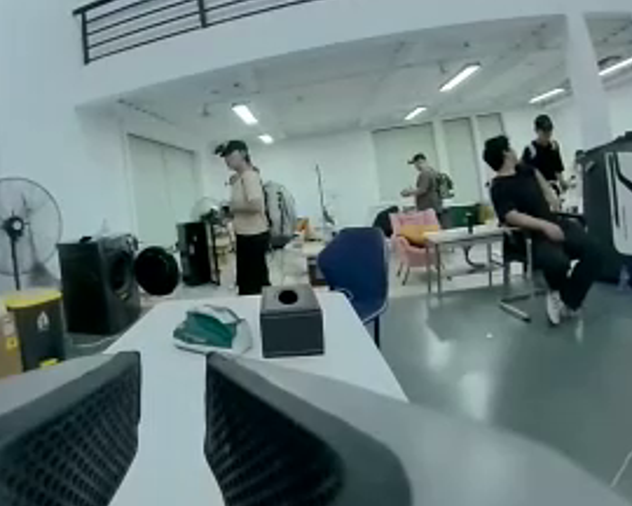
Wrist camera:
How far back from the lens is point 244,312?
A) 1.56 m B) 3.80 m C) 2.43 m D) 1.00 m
D
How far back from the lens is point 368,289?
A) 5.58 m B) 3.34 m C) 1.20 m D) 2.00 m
D
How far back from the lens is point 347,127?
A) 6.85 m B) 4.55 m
A
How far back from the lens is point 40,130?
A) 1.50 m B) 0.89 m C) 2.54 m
C
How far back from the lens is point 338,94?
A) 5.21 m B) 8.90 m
A
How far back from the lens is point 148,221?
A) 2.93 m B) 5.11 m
B
